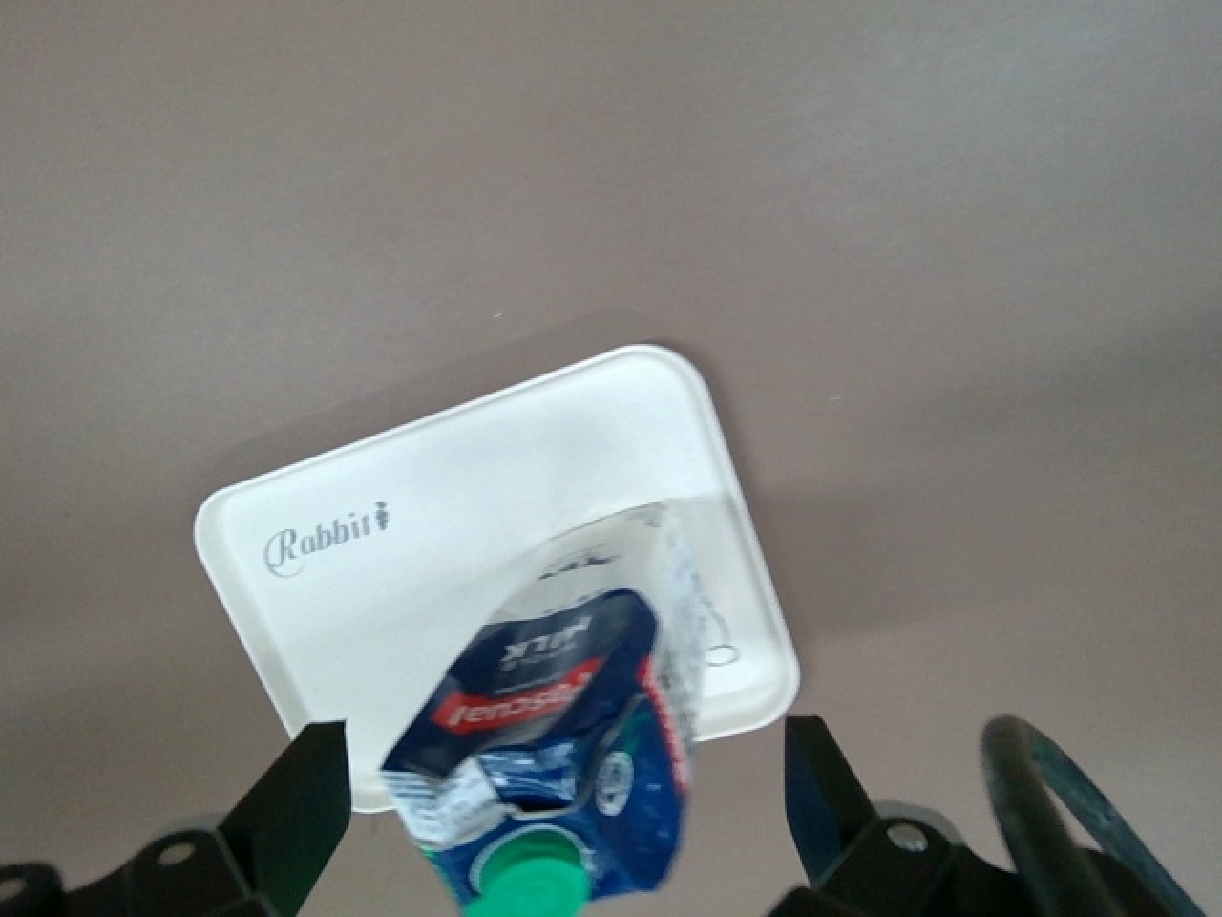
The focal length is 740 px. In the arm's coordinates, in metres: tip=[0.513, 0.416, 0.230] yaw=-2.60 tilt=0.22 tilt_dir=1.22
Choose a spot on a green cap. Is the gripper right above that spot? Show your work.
Green cap: pixel (531, 877)
Going straight down, the gripper lands at: (665, 469)
Offset right in the image ≈ -0.015 m
Offset up in the image ≈ -0.058 m
Image right, in the arm's axes = (cos(yaw), sin(yaw)) = (cos(-2.60), sin(-2.60)) = (-0.857, -0.516)
Image up, in the arm's axes = (-sin(yaw), cos(yaw)) = (0.516, -0.857)
Move = offset right × image right + offset up × image up = -0.015 × (-0.857, -0.516) + (-0.058) × (0.516, -0.857) = (-0.017, 0.057) m
New position = tip + move = (0.513, 0.416) + (-0.017, 0.057) = (0.496, 0.473) m
Distance to move = √((-0.017)² + 0.057²) = 0.059 m
Lined up (within 0.02 m)? 0.059 ≥ 0.02, so no
